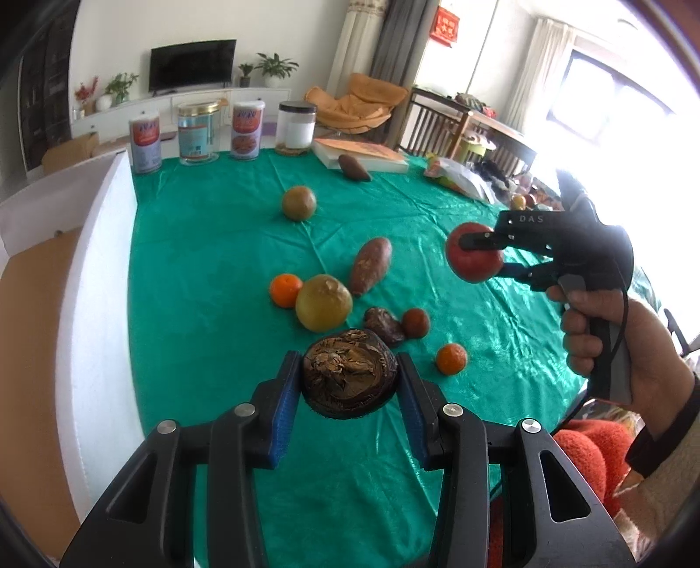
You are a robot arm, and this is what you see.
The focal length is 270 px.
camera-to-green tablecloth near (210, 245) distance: 29.9 cm
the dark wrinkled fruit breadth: 3.9 cm
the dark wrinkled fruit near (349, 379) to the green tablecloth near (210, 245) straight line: 27.3 cm
